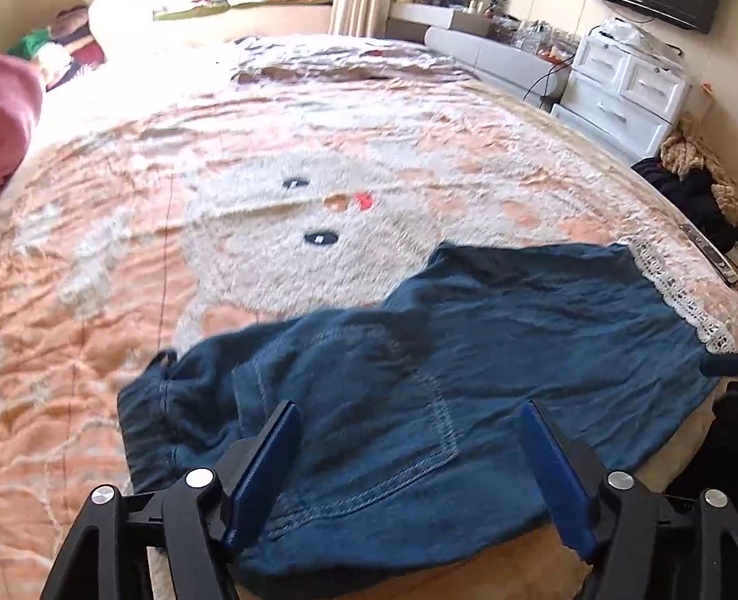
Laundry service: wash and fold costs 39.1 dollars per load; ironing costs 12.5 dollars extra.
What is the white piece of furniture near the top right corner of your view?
A chest of drawers

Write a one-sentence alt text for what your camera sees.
Two black gripper fingers with blue pads reach towards a dark blue garment lying on a bed with an orange and white animal-print cover.

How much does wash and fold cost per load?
Wash and fold costs 39.1 dollars per load.

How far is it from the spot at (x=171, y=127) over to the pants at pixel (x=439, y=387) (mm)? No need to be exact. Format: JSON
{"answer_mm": 613}

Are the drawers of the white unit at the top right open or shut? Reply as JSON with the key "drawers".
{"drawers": "shut"}

